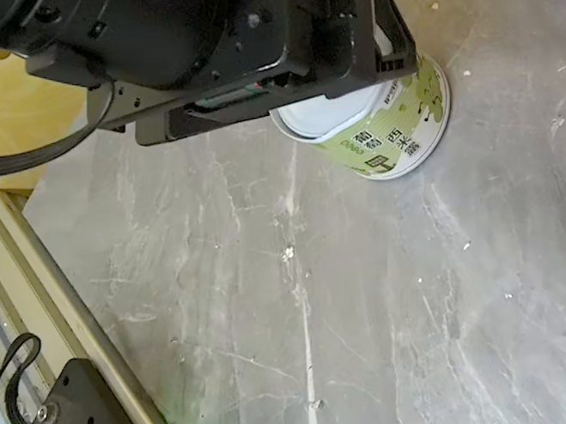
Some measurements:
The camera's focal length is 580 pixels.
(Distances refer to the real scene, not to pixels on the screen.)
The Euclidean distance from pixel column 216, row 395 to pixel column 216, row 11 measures 225 millimetres.
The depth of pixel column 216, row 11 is 197 millimetres.
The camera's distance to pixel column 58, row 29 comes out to 172 millimetres.
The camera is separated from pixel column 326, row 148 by 286 millimetres.
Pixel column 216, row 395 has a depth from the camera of 355 millimetres.
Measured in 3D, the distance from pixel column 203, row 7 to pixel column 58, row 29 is 44 millimetres.
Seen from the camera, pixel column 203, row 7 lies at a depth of 194 millimetres.
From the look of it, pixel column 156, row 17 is 185 millimetres from the camera.
